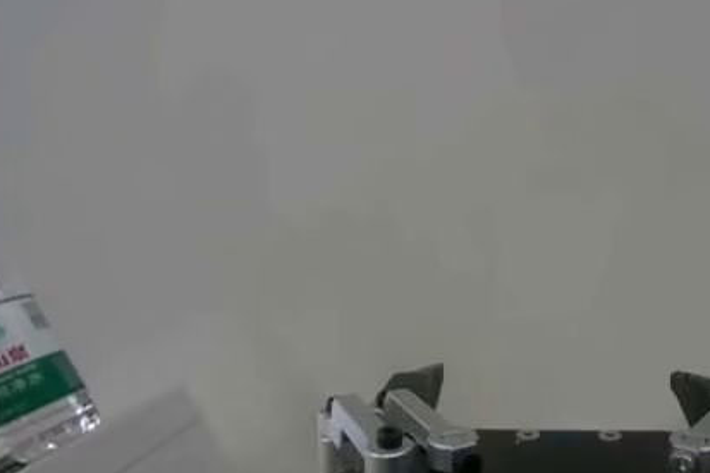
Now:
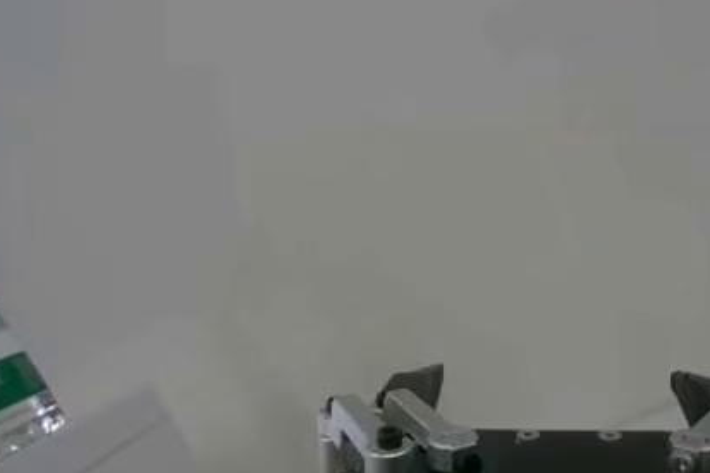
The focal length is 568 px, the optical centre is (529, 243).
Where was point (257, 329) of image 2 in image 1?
[287, 331]
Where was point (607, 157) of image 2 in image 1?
[644, 162]
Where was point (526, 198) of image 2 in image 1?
[561, 203]
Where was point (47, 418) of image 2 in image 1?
[84, 418]
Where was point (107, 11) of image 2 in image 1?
[148, 12]
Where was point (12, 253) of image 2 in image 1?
[49, 252]
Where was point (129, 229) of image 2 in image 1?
[163, 229]
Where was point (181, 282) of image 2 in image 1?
[213, 283]
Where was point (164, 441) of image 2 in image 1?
[195, 442]
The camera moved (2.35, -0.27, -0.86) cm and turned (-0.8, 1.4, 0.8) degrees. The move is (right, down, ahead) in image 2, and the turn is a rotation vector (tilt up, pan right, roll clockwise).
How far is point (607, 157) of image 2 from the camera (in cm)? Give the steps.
Match in image 1: (644, 162)
Lens distortion: small
Without the rotation = (644, 162) rotated by (0.8, -1.4, -0.8) degrees = (629, 153)
Shift in x = 629 - 607 = 22 px
Pixels from centre = 629 - 529 = 100 px
Depth = (focal length * move right - pixels from centre * move ahead) / shift = (568 * 2.35 - 100 * (-0.86)) / 22 = (1334.8 - (-86)) / 22 = 1420.8 / 22 = 64.6 cm
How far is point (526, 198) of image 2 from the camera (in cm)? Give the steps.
Match in image 1: (561, 203)
Lens distortion: small
Without the rotation = (561, 203) rotated by (0.8, -1.4, -0.8) degrees = (547, 195)
Shift in x = 547 - 526 = 21 px
Pixels from centre = 547 - 529 = 18 px
Depth = (focal length * move right - pixels from centre * move ahead) / shift = (568 * 2.35 - 18 * (-0.86)) / 21 = (1334.8 - (-15.48)) / 21 = 1350.28 / 21 = 64.3 cm
